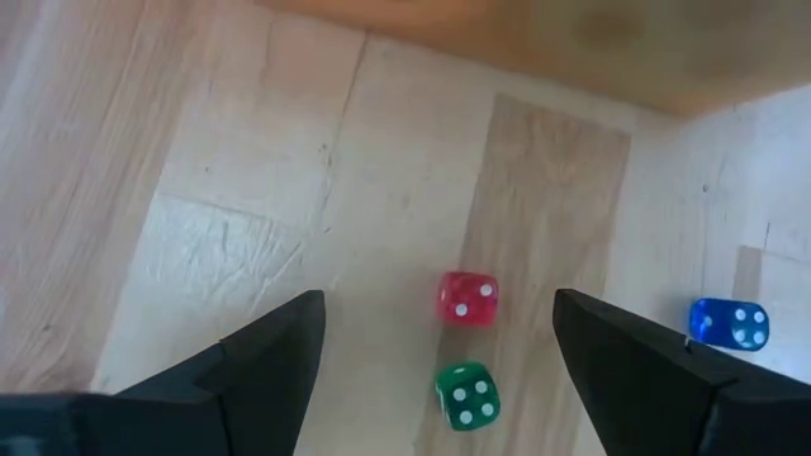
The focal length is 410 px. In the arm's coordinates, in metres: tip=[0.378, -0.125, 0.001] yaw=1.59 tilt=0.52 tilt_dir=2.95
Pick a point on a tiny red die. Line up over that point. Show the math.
Tiny red die: at (468, 298)
Spot straight below the gripper: (446, 303)
Offset right in the image ≈ 0.005 m
Offset up in the image ≈ 0.001 m
Image right, in the arm's axes = (cos(yaw), sin(yaw)) = (cos(1.59), sin(1.59)) = (-0.019, 1.000)
Image up, in the arm's axes = (-sin(yaw), cos(yaw)) = (-1.000, -0.019)
Move = offset right × image right + offset up × image up = 0.005 × (-0.019, 1.000) + 0.001 × (-1.000, -0.019) = (-0.001, 0.005) m
Target = tip + move = (0.378, -0.125) + (-0.001, 0.005) = (0.377, -0.120) m
Length of the move = √((-0.001)² + 0.005²) = 0.005 m
Lined up before the move (within 0.02 m)? 0.005 < 0.02, so yes
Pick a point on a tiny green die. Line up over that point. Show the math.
Tiny green die: at (468, 395)
Spot straight below the gripper: (446, 303)
Offset right in the image ≈ 0.005 m
Offset up in the image ≈ -0.024 m
Image right, in the arm's axes = (cos(yaw), sin(yaw)) = (cos(1.59), sin(1.59)) = (-0.019, 1.000)
Image up, in the arm's axes = (-sin(yaw), cos(yaw)) = (-1.000, -0.019)
Move = offset right × image right + offset up × image up = 0.005 × (-0.019, 1.000) + (-0.024) × (-1.000, -0.019) = (0.024, 0.005) m
Target = tip + move = (0.378, -0.125) + (0.024, 0.005) = (0.402, -0.120) m
Length of the move = √(0.024² + 0.005²) = 0.025 m
Lined up before the move (within 0.02 m)? 0.025 ≥ 0.02, so no
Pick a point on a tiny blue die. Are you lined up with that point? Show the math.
Tiny blue die: at (729, 324)
Spot straight below the gripper: (446, 303)
Offset right in the image ≈ 0.082 m
Offset up in the image ≈ -0.007 m
Image right, in the arm's axes = (cos(yaw), sin(yaw)) = (cos(1.59), sin(1.59)) = (-0.019, 1.000)
Image up, in the arm's axes = (-sin(yaw), cos(yaw)) = (-1.000, -0.019)
Move = offset right × image right + offset up × image up = 0.082 × (-0.019, 1.000) + (-0.007) × (-1.000, -0.019) = (0.005, 0.082) m
Target = tip + move = (0.378, -0.125) + (0.005, 0.082) = (0.383, -0.043) m
Length of the move = √(0.005² + 0.082²) = 0.082 m
Lined up (within 0.02 m)? 0.082 ≥ 0.02, so no
